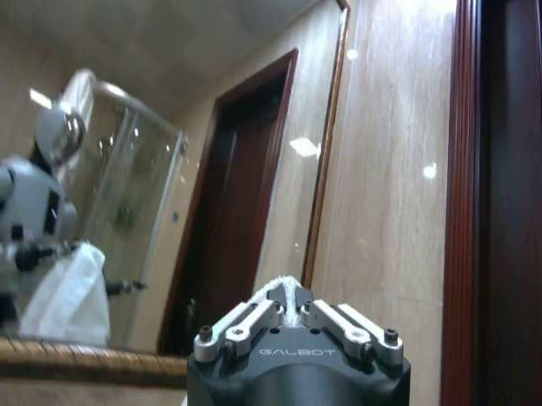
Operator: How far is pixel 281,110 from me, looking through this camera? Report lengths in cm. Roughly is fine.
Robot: 130 cm.
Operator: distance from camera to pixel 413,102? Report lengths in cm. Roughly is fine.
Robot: 94 cm.
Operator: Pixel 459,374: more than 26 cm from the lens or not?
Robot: Yes.
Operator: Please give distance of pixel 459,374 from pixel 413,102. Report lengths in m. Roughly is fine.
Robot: 0.64 m.
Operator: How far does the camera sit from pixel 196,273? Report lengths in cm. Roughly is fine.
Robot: 127 cm.
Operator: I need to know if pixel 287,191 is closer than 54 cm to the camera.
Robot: No.
